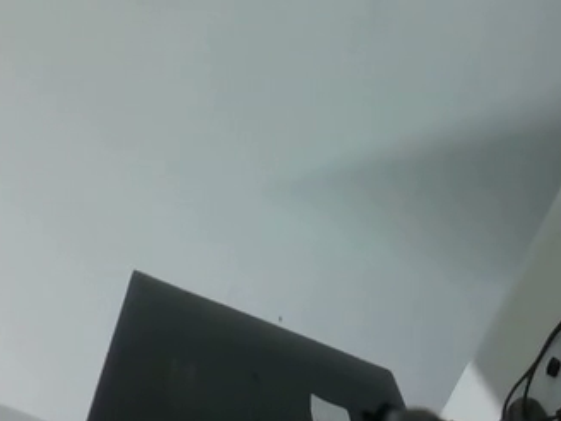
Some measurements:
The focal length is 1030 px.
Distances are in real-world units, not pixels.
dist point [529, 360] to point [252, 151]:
43 centimeters
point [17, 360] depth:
135 centimeters
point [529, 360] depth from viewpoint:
106 centimeters
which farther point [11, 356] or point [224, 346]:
Point [11, 356]
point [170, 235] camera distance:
131 centimeters
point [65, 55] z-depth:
125 centimeters
